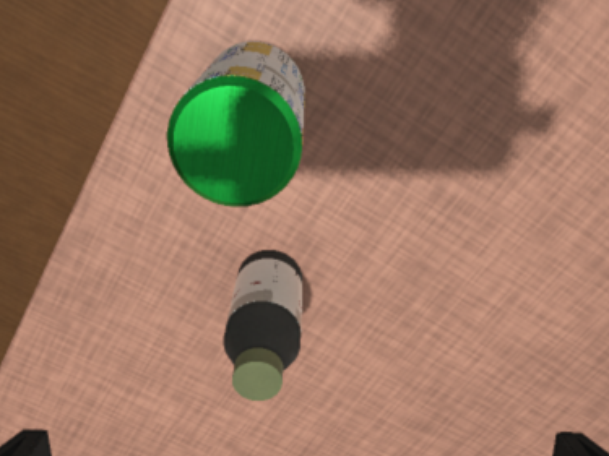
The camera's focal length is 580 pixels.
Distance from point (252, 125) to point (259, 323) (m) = 0.136
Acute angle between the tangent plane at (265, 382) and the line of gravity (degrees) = 90
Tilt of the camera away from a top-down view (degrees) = 25
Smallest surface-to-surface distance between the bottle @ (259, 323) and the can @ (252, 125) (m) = 0.086
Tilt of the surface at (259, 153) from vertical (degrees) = 90
